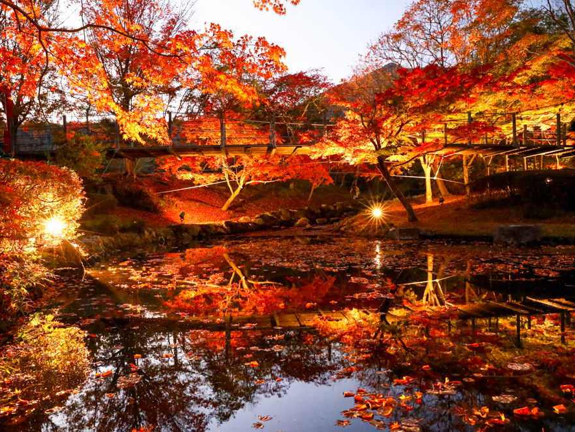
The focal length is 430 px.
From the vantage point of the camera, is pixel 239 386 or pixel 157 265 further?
pixel 157 265

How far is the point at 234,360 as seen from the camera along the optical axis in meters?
4.33

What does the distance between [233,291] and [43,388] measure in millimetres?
3975

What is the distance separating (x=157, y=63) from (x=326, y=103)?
48.5 feet

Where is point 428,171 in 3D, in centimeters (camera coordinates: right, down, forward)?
(675, -214, 2050)

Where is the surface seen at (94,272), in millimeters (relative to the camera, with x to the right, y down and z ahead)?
(-4642, 1355, 10257)

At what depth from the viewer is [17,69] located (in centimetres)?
854

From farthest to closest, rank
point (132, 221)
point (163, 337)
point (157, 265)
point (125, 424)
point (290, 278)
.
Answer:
1. point (132, 221)
2. point (157, 265)
3. point (290, 278)
4. point (163, 337)
5. point (125, 424)

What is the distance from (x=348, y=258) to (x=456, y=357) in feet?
23.6

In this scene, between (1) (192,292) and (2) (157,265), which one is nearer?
(1) (192,292)

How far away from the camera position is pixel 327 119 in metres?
30.1

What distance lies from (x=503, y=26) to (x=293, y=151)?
1073cm

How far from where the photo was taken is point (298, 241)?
53.8ft

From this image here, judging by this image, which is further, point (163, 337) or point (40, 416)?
point (163, 337)

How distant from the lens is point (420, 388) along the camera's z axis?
11.6 ft

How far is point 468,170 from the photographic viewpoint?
23882mm

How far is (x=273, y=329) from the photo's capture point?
5.35 m

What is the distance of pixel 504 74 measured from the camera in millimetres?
18565

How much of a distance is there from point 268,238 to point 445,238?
725 cm

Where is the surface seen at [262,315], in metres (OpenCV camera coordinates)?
(-0.35, 1.40, 6.03)

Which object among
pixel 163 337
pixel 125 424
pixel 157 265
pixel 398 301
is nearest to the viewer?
pixel 125 424

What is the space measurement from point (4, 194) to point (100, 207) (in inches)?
512

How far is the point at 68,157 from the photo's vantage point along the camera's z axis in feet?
55.7
